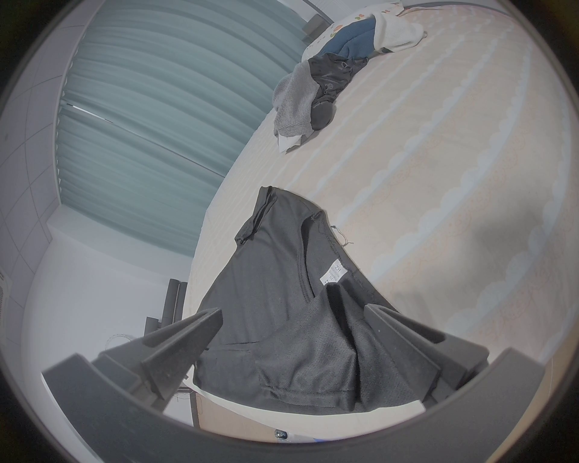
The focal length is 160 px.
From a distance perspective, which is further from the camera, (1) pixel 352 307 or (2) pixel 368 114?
(2) pixel 368 114

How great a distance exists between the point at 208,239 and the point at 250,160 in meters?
0.499

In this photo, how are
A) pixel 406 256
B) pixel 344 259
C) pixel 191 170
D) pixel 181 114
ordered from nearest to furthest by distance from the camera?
pixel 406 256 → pixel 344 259 → pixel 181 114 → pixel 191 170

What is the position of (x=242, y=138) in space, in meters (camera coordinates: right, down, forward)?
(-0.446, -0.886, 1.316)

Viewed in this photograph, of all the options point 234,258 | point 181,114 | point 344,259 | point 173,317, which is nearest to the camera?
point 344,259

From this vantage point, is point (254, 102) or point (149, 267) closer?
point (254, 102)

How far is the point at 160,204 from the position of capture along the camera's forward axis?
1.558m

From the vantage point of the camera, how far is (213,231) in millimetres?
795

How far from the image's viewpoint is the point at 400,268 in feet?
0.381

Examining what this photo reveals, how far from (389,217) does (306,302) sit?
0.133 m

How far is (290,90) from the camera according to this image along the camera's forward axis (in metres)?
0.262

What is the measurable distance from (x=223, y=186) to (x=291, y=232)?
1141mm

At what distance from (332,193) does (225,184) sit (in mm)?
1111

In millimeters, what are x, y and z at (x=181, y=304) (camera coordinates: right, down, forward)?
(-1487, 1001, 1776)

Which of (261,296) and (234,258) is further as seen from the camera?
(234,258)

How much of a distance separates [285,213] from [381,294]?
0.198 meters

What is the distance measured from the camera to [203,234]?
1.091 meters

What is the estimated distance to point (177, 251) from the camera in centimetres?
220.2

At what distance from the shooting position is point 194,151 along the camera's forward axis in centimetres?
127.6

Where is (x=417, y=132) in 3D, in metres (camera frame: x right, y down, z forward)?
(0.152, -0.118, 0.132)

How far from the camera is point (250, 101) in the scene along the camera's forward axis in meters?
1.091

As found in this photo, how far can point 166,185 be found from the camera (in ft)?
4.657

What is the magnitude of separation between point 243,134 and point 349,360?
5.383 ft
